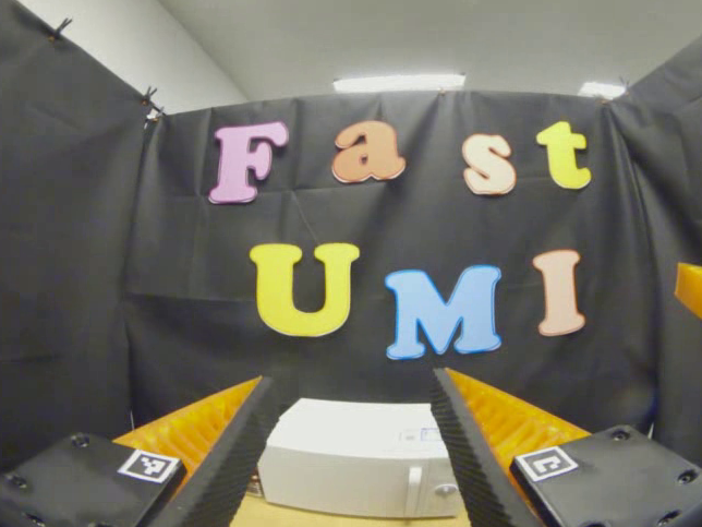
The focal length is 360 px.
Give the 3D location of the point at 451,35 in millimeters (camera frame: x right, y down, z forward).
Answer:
(795, -1967, 2059)

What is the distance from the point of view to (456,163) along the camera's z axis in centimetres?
111.5

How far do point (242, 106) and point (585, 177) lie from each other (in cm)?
140.0

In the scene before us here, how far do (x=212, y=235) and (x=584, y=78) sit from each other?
10.861 feet

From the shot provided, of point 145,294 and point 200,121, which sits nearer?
point 145,294

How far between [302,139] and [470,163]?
2.033ft

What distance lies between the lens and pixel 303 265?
44.05 inches

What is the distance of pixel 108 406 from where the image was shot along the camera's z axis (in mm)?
890

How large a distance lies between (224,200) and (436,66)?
7.989 feet

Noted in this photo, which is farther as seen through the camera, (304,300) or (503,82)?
(503,82)

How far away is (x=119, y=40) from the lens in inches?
54.49

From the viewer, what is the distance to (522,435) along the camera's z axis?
3.65 inches

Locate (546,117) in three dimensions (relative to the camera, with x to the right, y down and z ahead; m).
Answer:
(0.772, -0.621, 1.089)

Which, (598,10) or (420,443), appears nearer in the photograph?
(420,443)

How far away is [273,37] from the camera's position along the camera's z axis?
7.378ft

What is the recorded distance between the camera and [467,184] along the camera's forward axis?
1.10 metres

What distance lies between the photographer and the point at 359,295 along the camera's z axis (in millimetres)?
1101

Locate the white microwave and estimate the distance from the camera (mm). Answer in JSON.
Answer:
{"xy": [356, 472], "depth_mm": 582}
